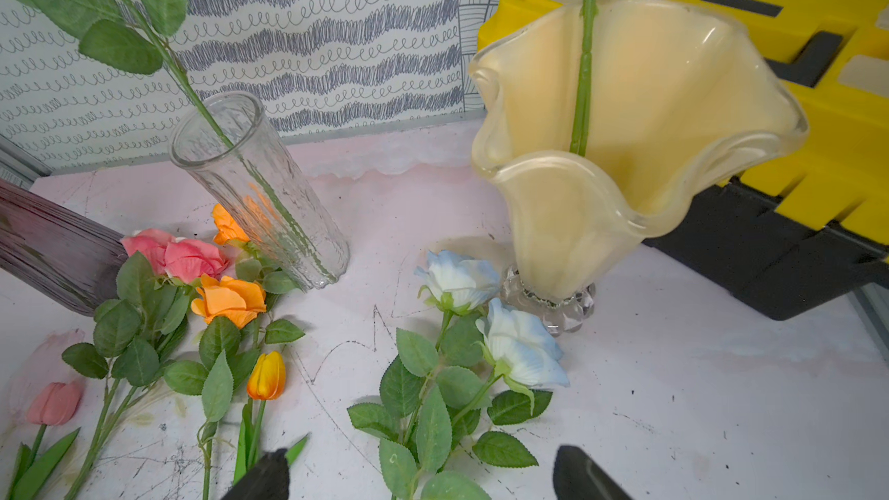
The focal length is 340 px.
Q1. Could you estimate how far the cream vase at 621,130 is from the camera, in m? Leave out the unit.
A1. 0.228

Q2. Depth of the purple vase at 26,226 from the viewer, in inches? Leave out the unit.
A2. 13.8

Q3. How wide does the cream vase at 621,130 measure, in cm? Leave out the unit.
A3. 13.4

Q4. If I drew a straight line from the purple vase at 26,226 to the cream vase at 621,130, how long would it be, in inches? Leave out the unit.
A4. 21.7

